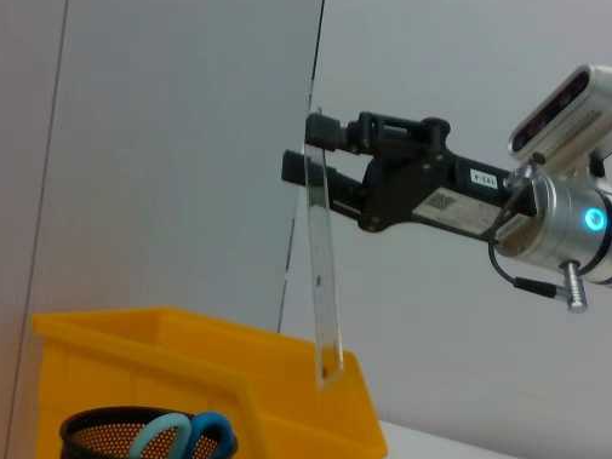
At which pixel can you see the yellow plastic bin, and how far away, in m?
(200, 388), 0.439 m

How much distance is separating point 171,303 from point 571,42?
0.49 meters

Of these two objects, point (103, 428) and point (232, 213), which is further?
point (232, 213)

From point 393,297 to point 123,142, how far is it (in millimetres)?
380

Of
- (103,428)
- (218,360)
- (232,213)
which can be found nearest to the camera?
(103,428)

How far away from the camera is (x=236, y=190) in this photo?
77.3 cm

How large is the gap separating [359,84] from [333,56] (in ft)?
0.16

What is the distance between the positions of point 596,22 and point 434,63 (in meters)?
0.17

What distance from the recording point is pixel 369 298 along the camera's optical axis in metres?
0.86

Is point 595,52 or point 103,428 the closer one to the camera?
point 103,428

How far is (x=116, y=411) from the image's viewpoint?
380mm

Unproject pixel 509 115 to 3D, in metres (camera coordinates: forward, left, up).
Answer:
(0.806, -0.219, 0.123)

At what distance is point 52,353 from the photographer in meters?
0.50

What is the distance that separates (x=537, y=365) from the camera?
2.591 feet

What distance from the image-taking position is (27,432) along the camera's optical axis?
557mm

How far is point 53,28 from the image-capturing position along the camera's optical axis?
0.53 meters

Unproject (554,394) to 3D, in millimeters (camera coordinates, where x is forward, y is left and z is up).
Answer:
(783, -255, -170)

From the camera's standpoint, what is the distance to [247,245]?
809mm

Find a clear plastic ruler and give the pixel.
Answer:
(320, 280)
